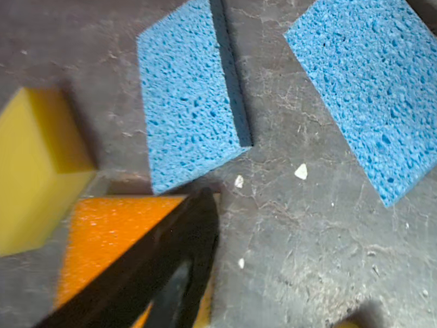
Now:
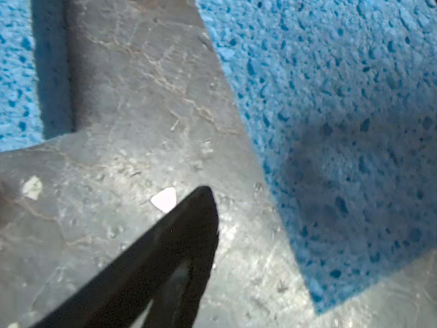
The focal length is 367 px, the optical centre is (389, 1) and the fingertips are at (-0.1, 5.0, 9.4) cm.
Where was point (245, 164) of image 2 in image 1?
[338, 140]
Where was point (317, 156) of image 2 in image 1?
[368, 116]
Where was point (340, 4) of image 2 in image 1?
[363, 30]
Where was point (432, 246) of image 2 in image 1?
out of view
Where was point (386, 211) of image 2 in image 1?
[411, 137]
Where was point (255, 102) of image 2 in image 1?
[331, 96]
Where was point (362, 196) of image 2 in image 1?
[396, 131]
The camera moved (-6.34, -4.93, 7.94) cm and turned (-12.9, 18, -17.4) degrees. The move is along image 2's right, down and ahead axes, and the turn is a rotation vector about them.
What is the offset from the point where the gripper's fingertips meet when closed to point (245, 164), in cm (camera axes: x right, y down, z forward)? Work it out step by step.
Match in image 1: (338, 140)
Lens distortion: small
With the camera's turn undone = (338, 140) rotated by (12.9, -18, 17.4) degrees = (188, 22)
Disparity in y = 22 − 164 = -142 px
Pixels from centre = 22 − 1 = 21 px
Depth = (focal length × move down − pixels from centre × move ahead) ÷ disparity = (367 × (-4.93) − 21 × 7.94) ÷ (-142) = (-1809.31 − 166.74) ÷ (-142) = -1976.05 ÷ (-142) = 13.9 cm
Right of the camera ≈ -5.4 cm
Down from the camera ≈ 5.8 cm
From the fingertips = (right, down, depth) − fingertips = (-5.4, 5.8, 13.9) − (-0.1, 5.0, 9.4) = (-5.3, 0.8, 4.5) cm
Would the fingertips close on that exact spot? no
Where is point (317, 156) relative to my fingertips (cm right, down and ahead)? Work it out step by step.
Match in image 1: (368, 116)
Lens distortion: small
With the camera's turn undone = (368, 116) rotated by (12.9, -18, 17.4) degrees = (228, 6)
Disparity in y = 6 − 156 = -150 px
Pixels from centre = 6 − 1 = 5 px
Depth = (focal length × move down − pixels from centre × move ahead) ÷ disparity = (367 × (-4.93) − 5 × 7.94) ÷ (-150) = (-1809.31 − 39.7) ÷ (-150) = -1849.01 ÷ (-150) = 12.3 cm
Right of the camera ≈ -2.4 cm
Down from the camera ≈ 4.9 cm
From the fingertips = (right, down, depth) − fingertips = (-2.4, 4.9, 12.3) − (-0.1, 5.0, 9.4) = (-2.3, -0.1, 2.9) cm
Would the fingertips close on that exact spot? no
